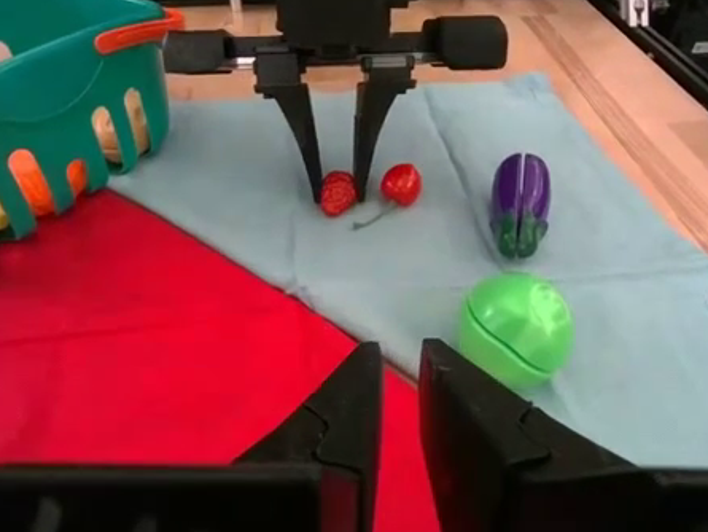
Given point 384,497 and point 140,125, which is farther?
point 140,125

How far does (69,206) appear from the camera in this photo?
31.3 cm

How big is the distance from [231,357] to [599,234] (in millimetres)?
218

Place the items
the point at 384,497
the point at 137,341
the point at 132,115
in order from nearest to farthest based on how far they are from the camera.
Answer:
the point at 384,497 < the point at 137,341 < the point at 132,115

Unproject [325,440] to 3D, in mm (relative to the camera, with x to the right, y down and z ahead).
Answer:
(-4, 22, 65)

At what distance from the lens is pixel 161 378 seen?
0.23 m

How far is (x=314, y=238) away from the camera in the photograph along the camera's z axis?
29.9cm

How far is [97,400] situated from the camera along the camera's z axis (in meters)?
0.22

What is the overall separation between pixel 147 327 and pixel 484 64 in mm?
223

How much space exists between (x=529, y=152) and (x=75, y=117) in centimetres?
28.9

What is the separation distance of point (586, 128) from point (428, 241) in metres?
0.19

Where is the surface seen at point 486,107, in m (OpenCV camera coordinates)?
(0.104, -0.124, 0.408)

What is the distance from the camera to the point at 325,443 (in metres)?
0.06

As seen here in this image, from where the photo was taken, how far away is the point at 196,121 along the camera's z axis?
15.63 inches

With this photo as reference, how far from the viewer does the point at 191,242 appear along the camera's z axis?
0.29 m

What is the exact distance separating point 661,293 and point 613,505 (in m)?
0.27

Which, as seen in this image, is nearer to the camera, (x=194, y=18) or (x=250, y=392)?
(x=250, y=392)

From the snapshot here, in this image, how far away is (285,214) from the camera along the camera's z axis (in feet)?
1.03

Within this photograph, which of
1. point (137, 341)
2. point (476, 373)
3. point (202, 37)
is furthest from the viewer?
point (202, 37)

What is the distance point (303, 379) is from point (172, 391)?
57 mm

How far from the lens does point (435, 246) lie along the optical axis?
0.29m

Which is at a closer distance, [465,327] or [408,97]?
[465,327]

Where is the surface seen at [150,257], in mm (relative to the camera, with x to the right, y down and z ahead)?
(-114, -5, 287)
